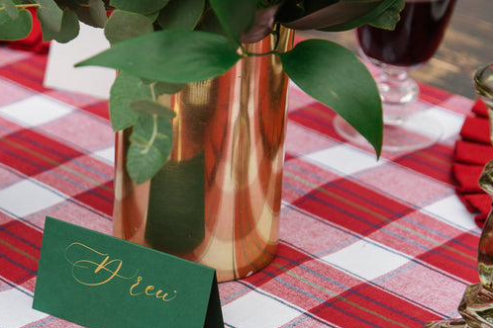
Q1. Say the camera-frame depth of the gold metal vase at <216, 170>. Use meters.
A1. 0.833 metres

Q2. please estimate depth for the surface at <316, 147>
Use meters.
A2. 1.024 metres

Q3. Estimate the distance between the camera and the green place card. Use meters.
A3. 0.823 metres

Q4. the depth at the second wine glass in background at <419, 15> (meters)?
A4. 0.979 metres

